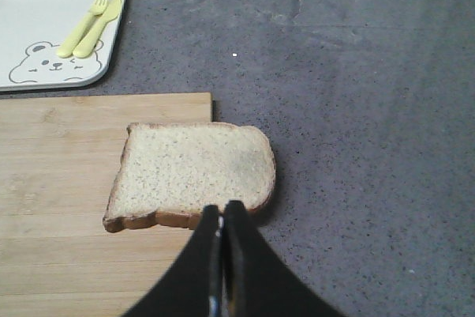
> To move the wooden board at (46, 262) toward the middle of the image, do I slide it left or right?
Right
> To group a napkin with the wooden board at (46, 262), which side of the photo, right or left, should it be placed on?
Left
